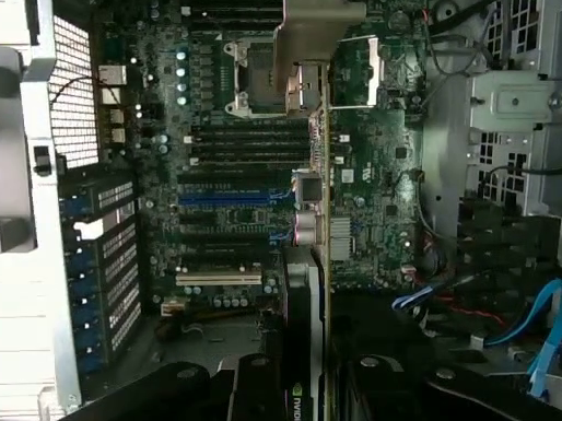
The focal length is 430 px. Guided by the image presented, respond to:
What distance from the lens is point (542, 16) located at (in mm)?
334

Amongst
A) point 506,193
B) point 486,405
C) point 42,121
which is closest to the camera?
point 486,405

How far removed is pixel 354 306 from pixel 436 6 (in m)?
0.305

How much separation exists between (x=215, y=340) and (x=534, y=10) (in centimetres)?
39.4

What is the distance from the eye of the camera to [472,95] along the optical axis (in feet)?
1.123

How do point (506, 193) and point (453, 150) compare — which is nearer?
point (506, 193)

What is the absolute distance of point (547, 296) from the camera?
349 millimetres

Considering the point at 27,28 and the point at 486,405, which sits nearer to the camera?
the point at 486,405

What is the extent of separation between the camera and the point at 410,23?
15.95 inches

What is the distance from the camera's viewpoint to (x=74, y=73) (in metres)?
0.340

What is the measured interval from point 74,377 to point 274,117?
10.85 inches

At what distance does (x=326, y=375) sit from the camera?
0.136 meters

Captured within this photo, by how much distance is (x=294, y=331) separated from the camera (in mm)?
139

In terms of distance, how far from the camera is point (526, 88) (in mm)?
342

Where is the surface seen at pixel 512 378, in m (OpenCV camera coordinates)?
(0.191, 0.139, 0.355)

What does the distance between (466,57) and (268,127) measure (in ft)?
0.685

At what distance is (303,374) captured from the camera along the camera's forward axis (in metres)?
0.137

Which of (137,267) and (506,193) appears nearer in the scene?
(506,193)

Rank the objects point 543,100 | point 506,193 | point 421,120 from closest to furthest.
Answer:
point 543,100
point 506,193
point 421,120

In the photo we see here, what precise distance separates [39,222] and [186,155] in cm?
16.8

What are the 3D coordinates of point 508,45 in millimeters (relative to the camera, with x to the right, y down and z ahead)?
(205, -149, 381)

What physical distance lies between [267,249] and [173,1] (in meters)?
0.255

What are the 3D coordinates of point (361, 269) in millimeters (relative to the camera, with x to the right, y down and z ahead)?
(84, 61, 450)
